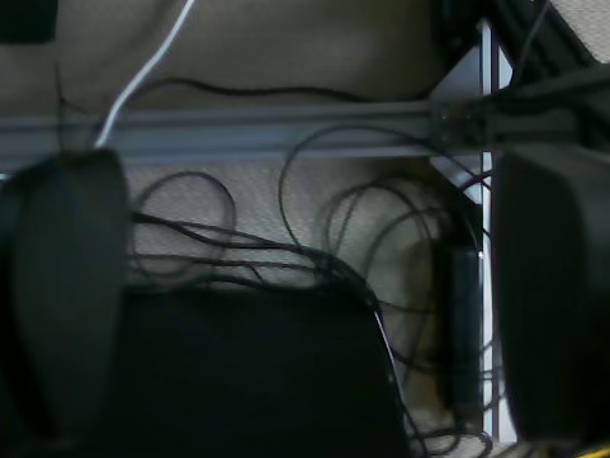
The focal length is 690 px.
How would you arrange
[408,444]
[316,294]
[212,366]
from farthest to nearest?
[316,294] > [212,366] > [408,444]

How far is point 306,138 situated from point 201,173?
0.463 ft

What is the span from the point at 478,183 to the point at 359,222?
14.7 cm

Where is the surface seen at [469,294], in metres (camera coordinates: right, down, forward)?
(0.190, 0.076, 0.788)

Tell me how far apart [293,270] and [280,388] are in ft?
1.190

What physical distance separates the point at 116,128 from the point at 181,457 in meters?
0.507

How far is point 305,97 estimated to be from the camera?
32.06 inches

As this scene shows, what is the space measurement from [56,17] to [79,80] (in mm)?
75

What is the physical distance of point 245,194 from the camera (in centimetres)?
83.6

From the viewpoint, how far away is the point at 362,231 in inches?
32.64

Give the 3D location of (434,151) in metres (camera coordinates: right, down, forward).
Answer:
(0.146, -0.087, 0.771)

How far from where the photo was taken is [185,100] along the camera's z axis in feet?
2.710

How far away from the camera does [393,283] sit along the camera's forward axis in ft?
2.733

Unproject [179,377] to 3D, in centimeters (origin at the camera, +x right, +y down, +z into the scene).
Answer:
(-9.2, 10.9, 50.9)

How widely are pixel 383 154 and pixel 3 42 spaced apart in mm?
452

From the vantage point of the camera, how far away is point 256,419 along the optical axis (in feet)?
1.416

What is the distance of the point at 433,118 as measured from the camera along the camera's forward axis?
0.769 m

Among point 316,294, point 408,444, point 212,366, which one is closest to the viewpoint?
point 408,444

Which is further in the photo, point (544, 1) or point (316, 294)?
point (316, 294)

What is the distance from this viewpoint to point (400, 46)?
2.621 ft

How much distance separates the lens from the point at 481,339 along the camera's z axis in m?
0.796

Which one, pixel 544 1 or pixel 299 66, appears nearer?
pixel 544 1
